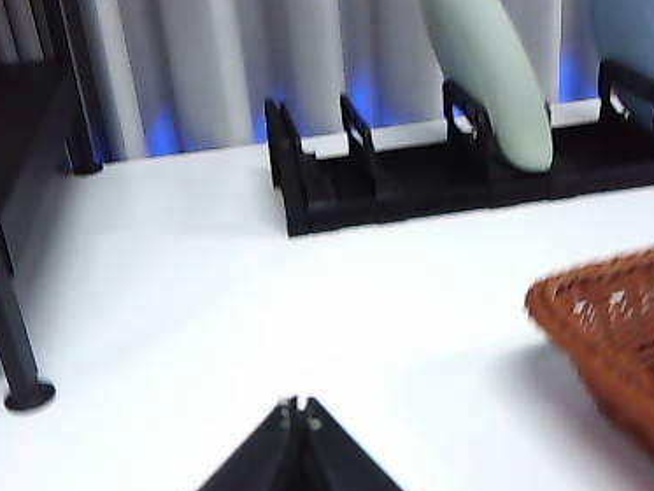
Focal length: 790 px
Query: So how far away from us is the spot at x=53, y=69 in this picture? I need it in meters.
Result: ~0.704 meters.
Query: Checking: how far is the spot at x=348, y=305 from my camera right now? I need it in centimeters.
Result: ~52.8 centimeters.
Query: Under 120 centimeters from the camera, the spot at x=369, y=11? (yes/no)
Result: Yes.
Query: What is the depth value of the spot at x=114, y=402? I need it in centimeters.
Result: ~45.3 centimeters.
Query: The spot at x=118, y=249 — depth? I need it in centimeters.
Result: ~62.6 centimeters.
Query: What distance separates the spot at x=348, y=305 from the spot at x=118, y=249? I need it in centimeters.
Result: ~20.7 centimeters.
